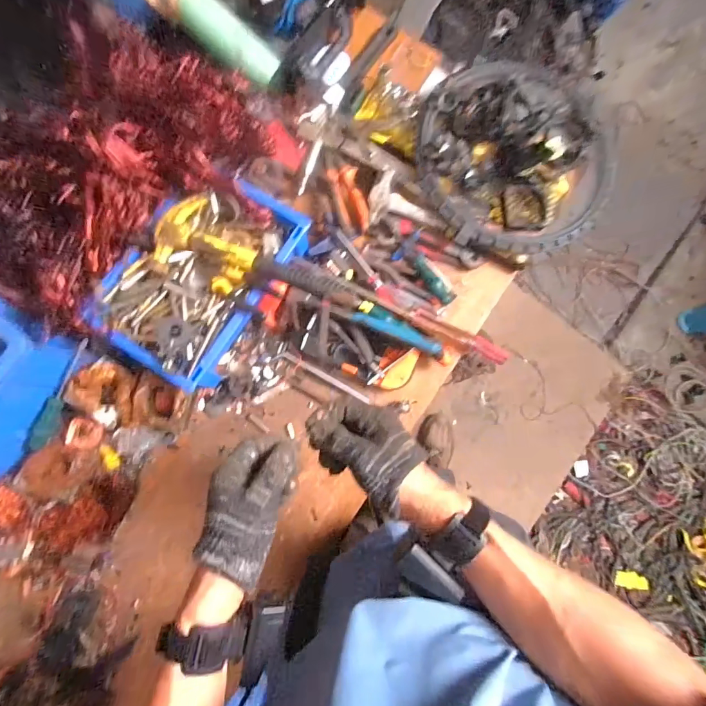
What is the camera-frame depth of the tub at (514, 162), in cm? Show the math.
Opposite edges: (516, 62), (516, 263)
Physical size parallel to the image plane ≈ 35.8 cm
Apparent size = 263 − 62 = 201 px
Focal length ≈ 400 px
Depth = focal length × physical size ÷ apparent size = 400 × 35.8 ÷ 201 = 71.2 cm
